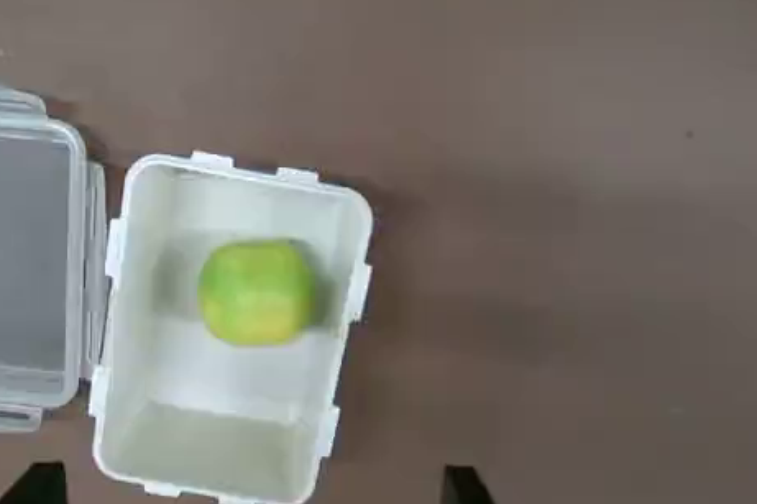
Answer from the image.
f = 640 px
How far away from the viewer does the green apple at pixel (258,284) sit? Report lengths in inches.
15.7

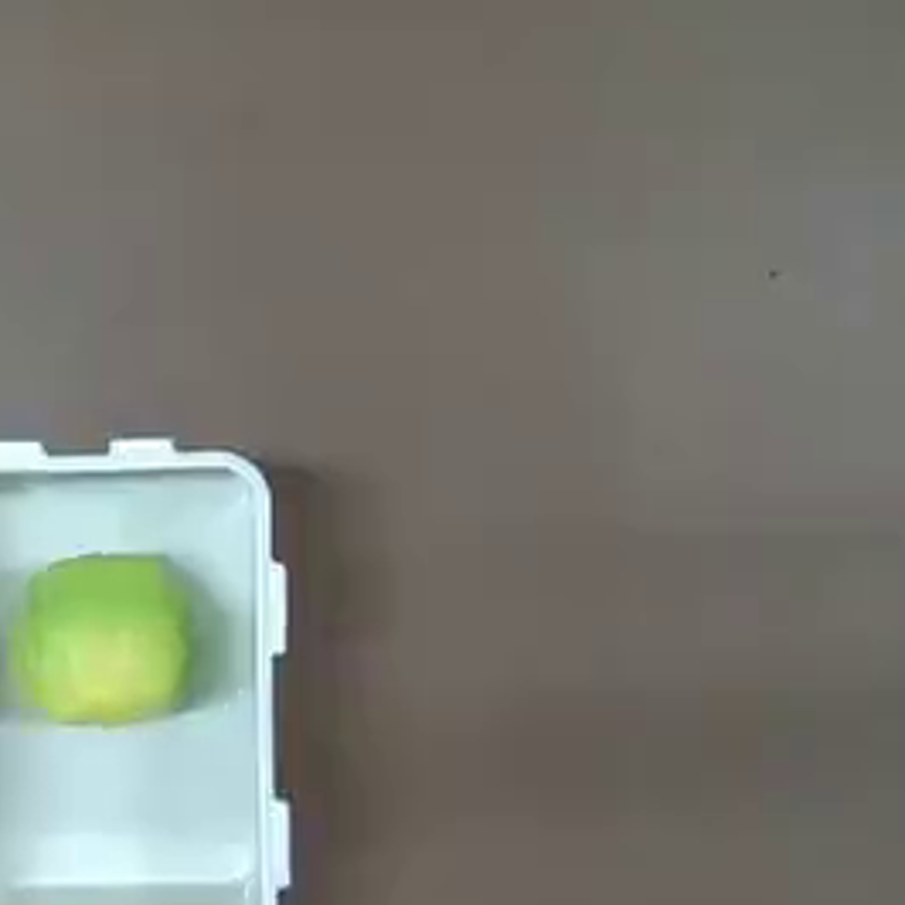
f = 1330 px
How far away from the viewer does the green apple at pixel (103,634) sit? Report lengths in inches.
20.8

